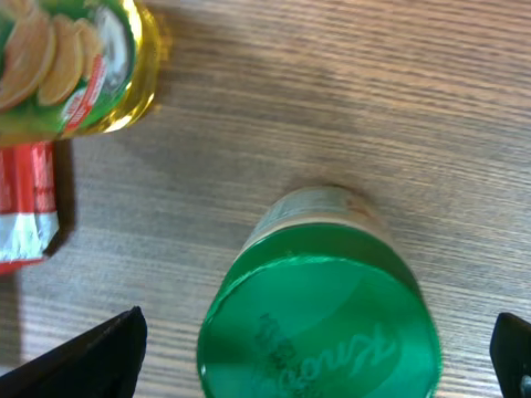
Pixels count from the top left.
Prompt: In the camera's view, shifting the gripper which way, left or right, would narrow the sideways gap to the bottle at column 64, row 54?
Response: Left.

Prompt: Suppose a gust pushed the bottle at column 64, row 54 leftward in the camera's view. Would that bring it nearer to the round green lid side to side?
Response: No.

